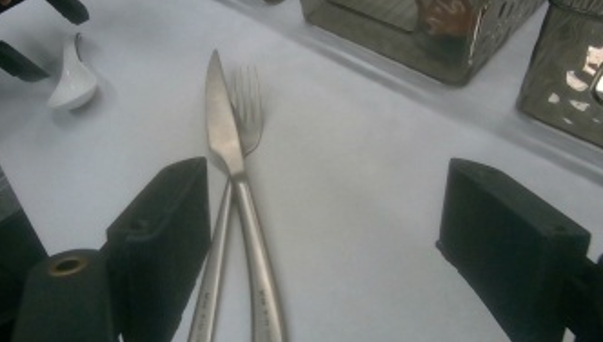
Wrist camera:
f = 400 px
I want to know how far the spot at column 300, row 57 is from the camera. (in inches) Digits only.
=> 12.2
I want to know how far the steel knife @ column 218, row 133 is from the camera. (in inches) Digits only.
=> 10.4
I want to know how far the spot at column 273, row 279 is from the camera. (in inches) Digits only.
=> 8.3
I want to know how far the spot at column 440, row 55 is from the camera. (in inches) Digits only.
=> 9.9
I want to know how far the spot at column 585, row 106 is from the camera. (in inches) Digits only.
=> 8.2
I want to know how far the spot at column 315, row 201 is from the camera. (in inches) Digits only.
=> 9.4
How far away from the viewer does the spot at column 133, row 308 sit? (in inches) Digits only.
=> 2.7
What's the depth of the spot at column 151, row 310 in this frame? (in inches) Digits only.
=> 2.7
